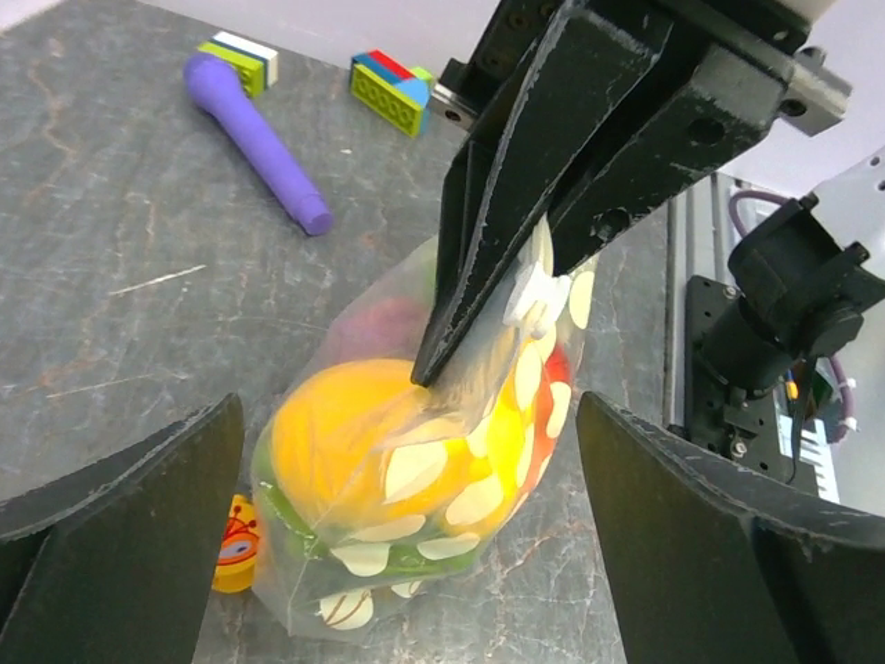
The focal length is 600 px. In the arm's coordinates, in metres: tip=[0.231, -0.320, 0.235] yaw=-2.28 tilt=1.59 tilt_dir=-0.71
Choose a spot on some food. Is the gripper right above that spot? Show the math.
Food: at (356, 446)
Going straight down, the gripper lands at: (378, 537)
Offset right in the picture ≈ -0.011 m
Offset up in the picture ≈ 0.021 m
Picture right, in the arm's axes = (cos(yaw), sin(yaw)) = (cos(-2.28), sin(-2.28)) = (-0.651, -0.759)
Picture up, in the arm's axes = (-sin(yaw), cos(yaw)) = (0.759, -0.651)
Move = offset right · picture right + offset up · picture up = -0.011 · (-0.651, -0.759) + 0.021 · (0.759, -0.651) = (0.023, -0.005) m
Target = tip + move = (0.231, -0.320) + (0.023, -0.005) = (0.254, -0.325) m
Distance to move = √(0.023² + (-0.005)²) = 0.024 m
Lined up (within 0.02 m)? 0.024 ≥ 0.02, so no
